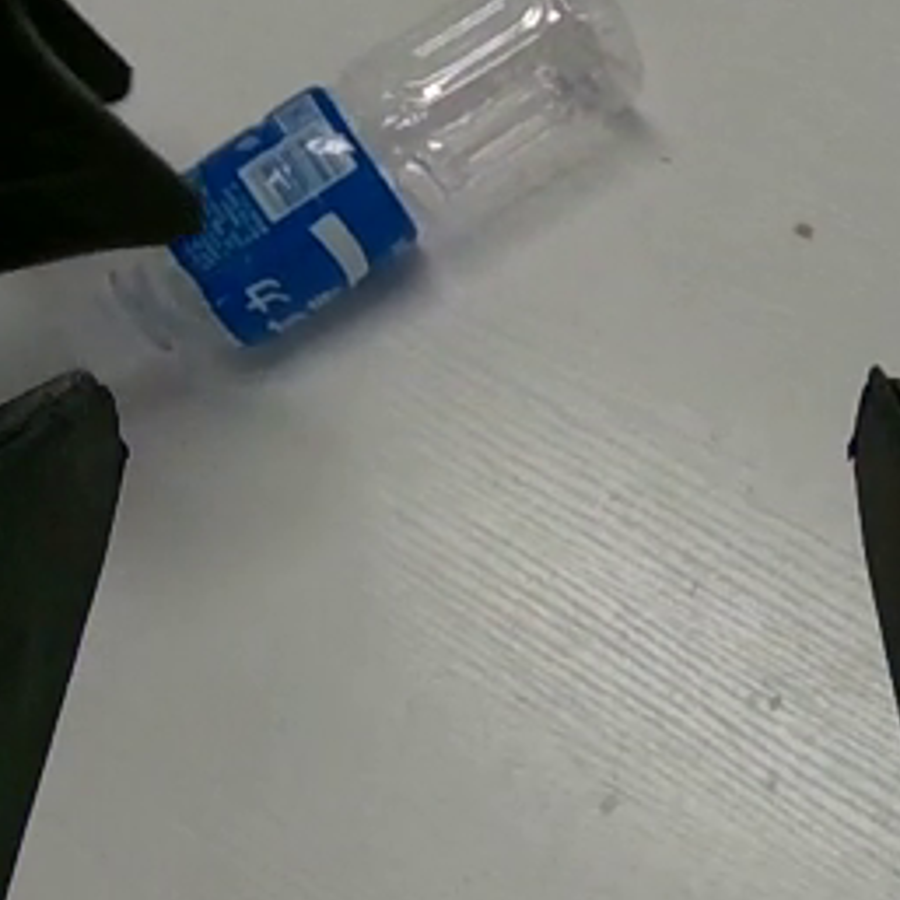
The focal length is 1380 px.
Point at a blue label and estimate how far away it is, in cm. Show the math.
Pixel: (306, 215)
Edge pixels: (193, 279), (368, 163)
Apparent size = √((368 - 193)² + (279 - 163)²) = 210 px
True size ≈ 6.6 cm
Depth = focal length · true size / apparent size = 1380 · 6.6 / 210 = 43.4 cm
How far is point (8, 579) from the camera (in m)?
0.121
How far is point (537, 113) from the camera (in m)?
0.507
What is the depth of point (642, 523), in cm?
43.2
